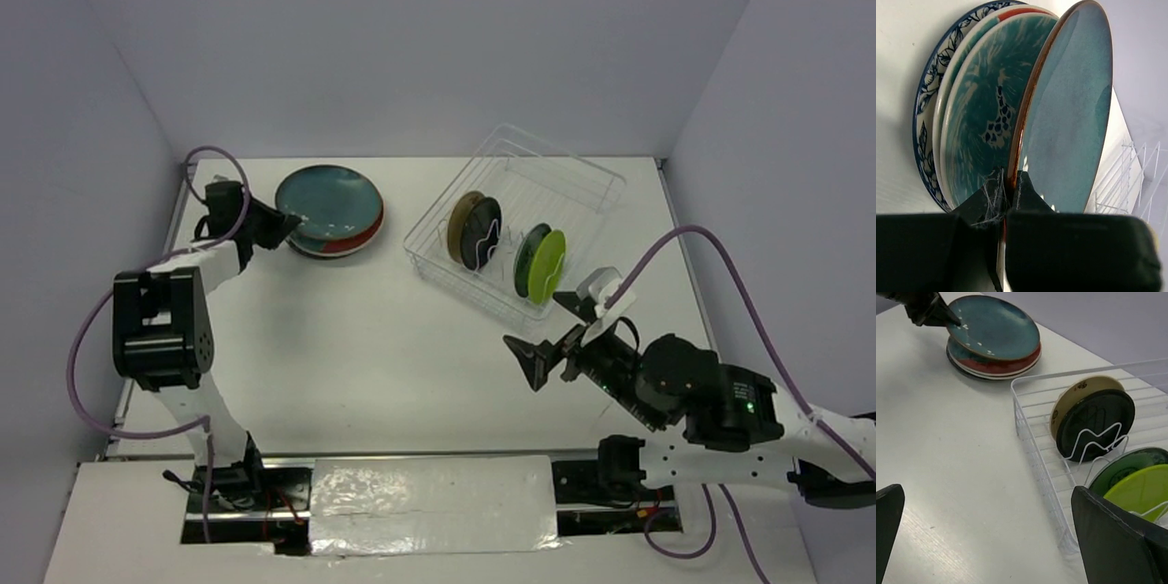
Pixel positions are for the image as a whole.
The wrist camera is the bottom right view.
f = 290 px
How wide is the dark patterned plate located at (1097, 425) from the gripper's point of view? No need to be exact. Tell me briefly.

15 cm, roughly.

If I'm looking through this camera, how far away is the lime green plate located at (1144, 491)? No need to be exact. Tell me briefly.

About 42 cm from the camera.

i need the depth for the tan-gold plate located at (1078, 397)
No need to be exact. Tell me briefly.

Roughly 49 cm from the viewpoint.

